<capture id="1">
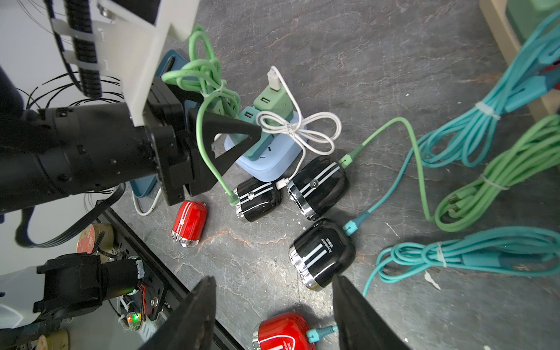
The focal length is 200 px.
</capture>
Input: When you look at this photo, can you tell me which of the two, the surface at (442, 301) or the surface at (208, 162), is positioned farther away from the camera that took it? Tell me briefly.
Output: Farther: the surface at (442, 301)
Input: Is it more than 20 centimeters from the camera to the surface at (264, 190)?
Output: yes
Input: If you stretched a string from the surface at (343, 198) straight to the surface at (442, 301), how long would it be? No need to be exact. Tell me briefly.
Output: Best guess: 12 centimeters.
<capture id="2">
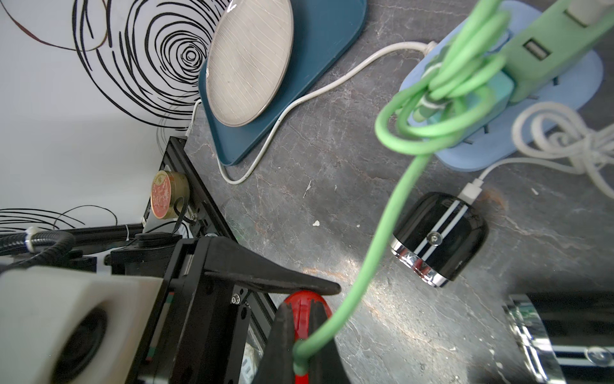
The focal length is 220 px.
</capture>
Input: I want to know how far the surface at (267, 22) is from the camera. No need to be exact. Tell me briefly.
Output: Estimated at 31 centimeters.
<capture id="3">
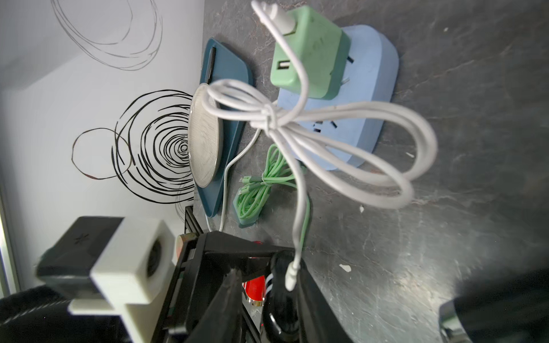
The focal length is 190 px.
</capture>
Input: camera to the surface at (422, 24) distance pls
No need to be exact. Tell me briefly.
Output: Close to 12 centimeters.
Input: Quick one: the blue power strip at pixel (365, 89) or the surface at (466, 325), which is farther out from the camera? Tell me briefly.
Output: The blue power strip at pixel (365, 89), by depth.
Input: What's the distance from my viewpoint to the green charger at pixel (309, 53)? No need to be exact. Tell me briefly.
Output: 11 centimeters.
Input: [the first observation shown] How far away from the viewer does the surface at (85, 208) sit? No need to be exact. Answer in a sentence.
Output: It's 57 centimeters away.
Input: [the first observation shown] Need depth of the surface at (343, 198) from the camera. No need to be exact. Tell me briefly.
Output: 24 centimeters, roughly.
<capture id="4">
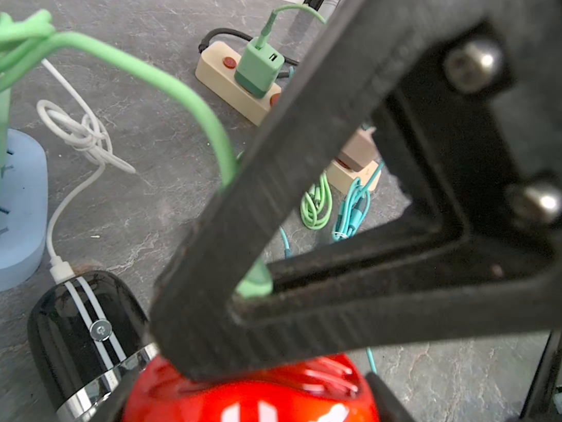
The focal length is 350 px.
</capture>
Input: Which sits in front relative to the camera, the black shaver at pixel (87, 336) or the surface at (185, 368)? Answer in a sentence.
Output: The surface at (185, 368) is closer to the camera.
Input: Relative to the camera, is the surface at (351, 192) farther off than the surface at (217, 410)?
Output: yes
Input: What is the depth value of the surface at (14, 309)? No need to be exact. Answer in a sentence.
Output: It's roughly 19 centimeters from the lens.
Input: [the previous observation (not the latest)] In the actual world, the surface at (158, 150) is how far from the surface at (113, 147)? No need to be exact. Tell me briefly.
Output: Just about 10 centimeters.
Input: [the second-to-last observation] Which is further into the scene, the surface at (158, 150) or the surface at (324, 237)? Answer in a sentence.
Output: The surface at (158, 150) is farther.
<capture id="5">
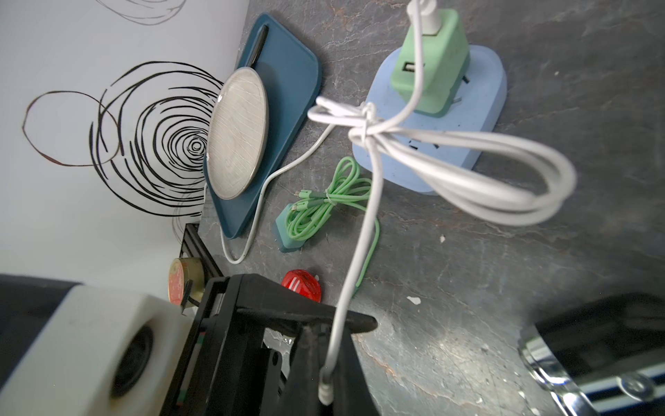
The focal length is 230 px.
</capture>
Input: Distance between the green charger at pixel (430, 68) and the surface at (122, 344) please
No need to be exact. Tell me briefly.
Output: Approximately 17 centimeters.
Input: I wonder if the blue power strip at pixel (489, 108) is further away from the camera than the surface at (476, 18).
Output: no
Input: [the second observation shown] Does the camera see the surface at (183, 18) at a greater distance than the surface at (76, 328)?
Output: yes
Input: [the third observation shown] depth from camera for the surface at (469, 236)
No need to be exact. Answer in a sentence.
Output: The surface at (469, 236) sits about 11 centimeters away.
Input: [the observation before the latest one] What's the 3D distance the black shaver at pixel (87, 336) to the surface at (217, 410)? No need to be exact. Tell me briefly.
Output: Somewhere around 14 centimeters.
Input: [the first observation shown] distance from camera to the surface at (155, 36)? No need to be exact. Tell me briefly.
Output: Approximately 12 centimeters.
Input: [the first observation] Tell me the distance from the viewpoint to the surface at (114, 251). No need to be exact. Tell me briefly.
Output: Around 48 centimeters.
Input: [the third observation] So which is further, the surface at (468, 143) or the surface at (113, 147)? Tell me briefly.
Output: Looks like the surface at (113, 147).
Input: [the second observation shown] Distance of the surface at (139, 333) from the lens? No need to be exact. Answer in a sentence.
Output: I'd estimate 9 centimeters.
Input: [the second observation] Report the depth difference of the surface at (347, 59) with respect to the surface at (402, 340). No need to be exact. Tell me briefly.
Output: Estimated 4 centimeters.
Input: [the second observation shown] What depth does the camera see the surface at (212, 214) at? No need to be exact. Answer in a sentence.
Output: The camera is 41 centimeters from the surface at (212, 214).
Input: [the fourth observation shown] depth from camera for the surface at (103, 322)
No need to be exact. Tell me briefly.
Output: Approximately 18 centimeters.
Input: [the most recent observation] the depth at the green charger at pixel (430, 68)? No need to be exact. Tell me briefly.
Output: Roughly 13 centimeters.
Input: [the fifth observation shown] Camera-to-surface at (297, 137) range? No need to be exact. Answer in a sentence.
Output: It's 31 centimeters away.
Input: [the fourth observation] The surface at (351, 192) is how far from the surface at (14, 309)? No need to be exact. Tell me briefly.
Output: approx 28 centimeters
